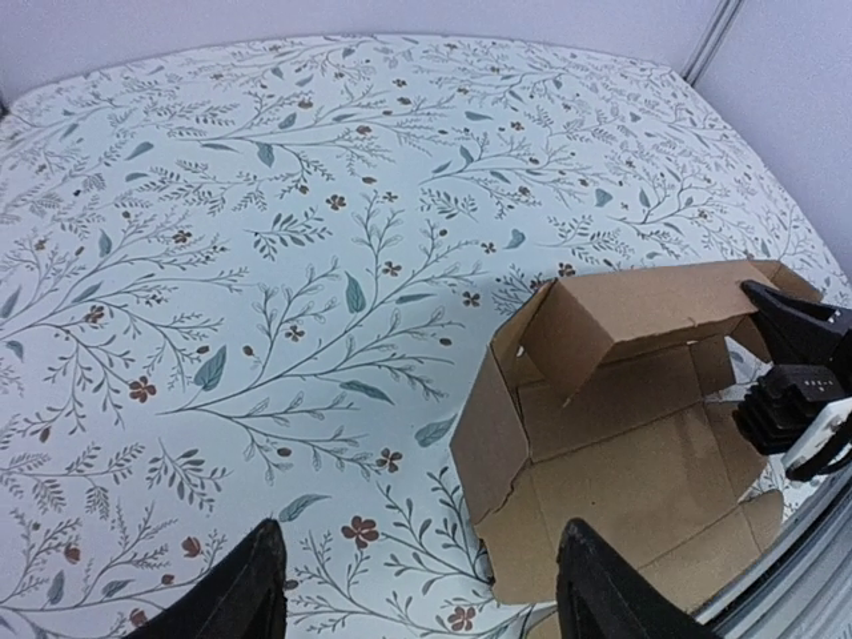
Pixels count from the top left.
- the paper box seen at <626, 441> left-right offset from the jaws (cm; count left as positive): -13.1
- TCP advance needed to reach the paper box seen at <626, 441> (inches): 5.7
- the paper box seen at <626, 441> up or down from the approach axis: down
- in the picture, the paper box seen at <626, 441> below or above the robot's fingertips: above
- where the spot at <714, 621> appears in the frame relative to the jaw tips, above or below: below
